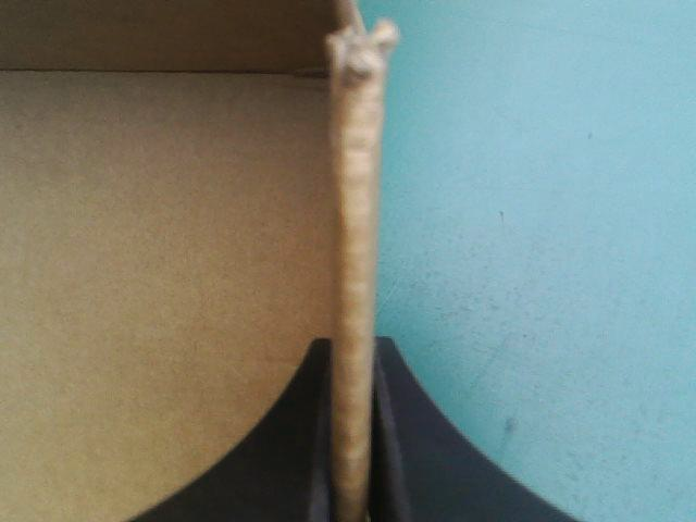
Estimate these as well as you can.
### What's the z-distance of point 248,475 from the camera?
2.7 in.

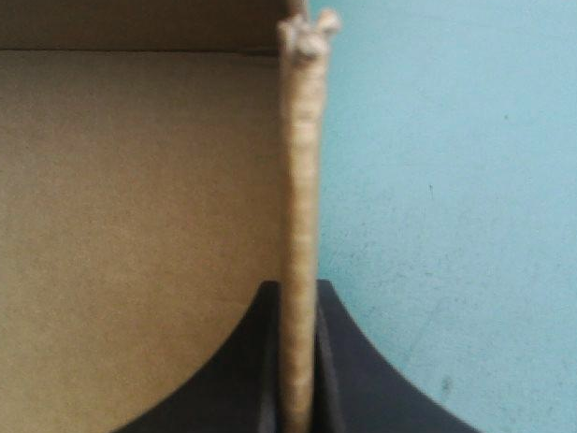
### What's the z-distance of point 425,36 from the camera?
16.2 in.

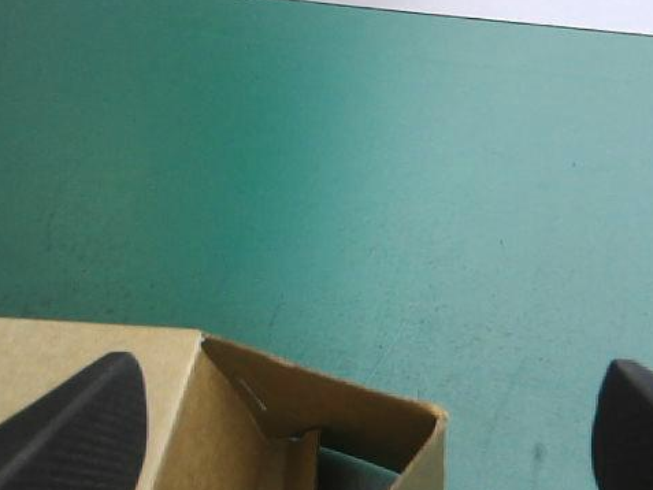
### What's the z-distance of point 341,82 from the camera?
22.5 in.

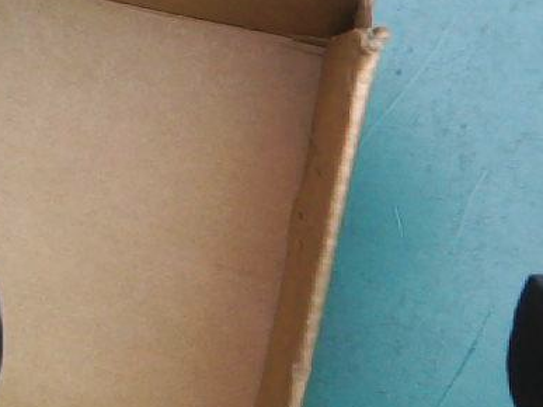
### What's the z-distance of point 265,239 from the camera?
10.7 in.

